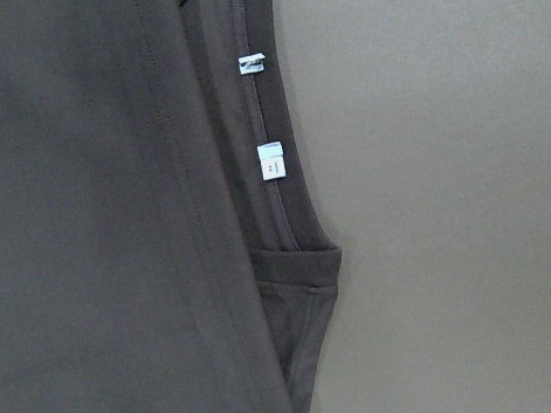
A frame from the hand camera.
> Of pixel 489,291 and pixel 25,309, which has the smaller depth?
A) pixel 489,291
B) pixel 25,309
A
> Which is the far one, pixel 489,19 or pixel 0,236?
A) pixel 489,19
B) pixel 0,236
B
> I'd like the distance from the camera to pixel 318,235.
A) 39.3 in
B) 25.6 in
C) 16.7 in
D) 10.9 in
D
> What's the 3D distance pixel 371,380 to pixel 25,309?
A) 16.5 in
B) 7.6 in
B
